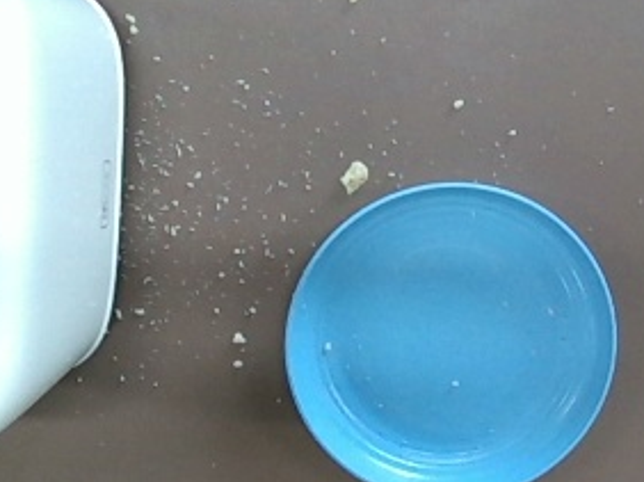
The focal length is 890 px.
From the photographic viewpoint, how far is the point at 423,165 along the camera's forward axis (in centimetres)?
52.8

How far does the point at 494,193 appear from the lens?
1.673 feet

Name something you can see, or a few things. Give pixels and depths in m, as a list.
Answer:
- blue plate (451, 341): 0.541 m

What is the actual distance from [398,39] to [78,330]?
0.241 m

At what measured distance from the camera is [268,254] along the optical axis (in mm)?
541

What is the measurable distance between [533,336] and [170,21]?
286 millimetres

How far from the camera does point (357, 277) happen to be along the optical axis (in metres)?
0.531

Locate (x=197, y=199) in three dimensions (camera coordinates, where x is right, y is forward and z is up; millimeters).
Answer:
(-73, 536, 25)

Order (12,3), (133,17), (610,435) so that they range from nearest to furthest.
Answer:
(12,3)
(133,17)
(610,435)

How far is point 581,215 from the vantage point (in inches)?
20.89

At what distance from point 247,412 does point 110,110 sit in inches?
7.96

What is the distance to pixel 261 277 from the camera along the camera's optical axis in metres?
0.543

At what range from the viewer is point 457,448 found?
55.1 centimetres

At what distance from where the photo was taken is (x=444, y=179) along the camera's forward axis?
1.736 ft

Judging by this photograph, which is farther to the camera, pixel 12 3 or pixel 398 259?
pixel 398 259

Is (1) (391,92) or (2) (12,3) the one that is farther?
(1) (391,92)

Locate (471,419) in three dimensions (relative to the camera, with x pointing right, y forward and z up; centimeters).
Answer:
(9.4, 54.9, -11.1)

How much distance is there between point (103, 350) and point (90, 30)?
0.646 ft
